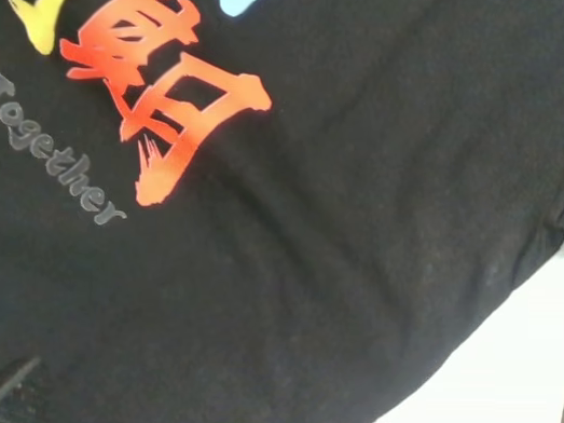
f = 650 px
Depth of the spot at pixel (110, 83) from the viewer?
22.0 centimetres

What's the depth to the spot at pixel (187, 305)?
22.8 centimetres

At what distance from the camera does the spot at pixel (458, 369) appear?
22.1 centimetres

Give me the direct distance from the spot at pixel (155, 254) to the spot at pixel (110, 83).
6.0 centimetres

